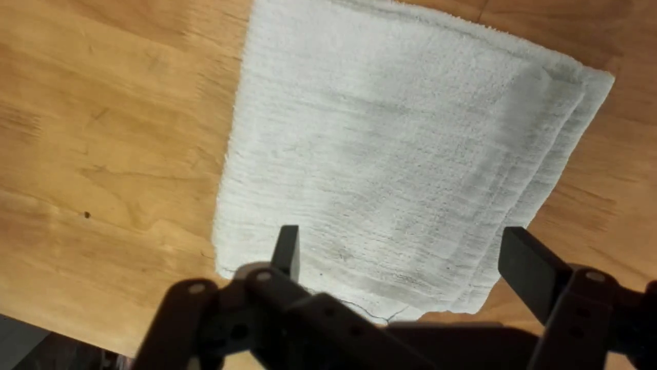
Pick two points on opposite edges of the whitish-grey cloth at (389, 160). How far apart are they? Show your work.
True size ≈ 21.7 cm
Edges: (234, 115), (540, 205)
Size in pixels = sqrt((540 - 234)^2 + (205 - 115)^2) = 319 px
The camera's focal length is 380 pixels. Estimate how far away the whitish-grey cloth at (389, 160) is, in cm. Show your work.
Depth = focal length * true size / size in pixels = 380 * 21.7 / 319 = 25.8 cm
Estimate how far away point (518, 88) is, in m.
0.224
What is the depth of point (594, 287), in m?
0.110
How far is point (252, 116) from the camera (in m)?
0.255
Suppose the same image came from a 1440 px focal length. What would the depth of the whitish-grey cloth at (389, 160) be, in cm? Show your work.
Depth = focal length * true size / size in pixels = 1440 * 21.7 / 319 = 98.0 cm
